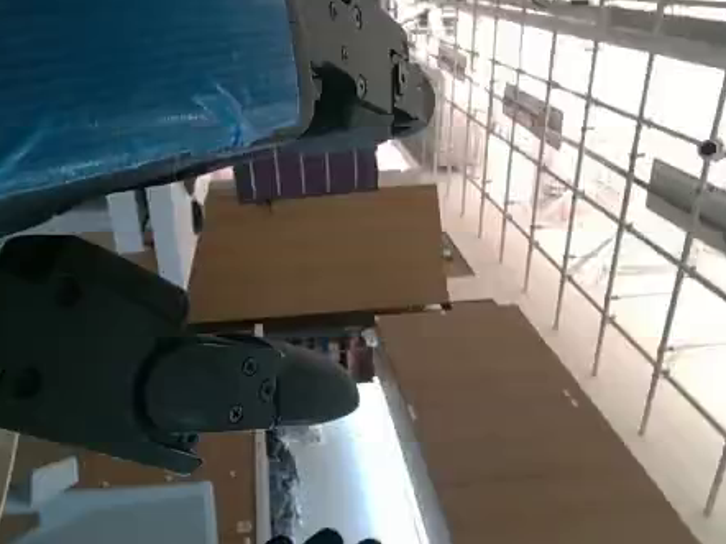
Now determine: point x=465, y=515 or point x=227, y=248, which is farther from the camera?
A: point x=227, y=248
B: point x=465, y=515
A: point x=227, y=248
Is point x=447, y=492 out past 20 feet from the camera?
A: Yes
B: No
B: No
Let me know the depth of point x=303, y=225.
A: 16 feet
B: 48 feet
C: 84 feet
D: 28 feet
A: 16 feet
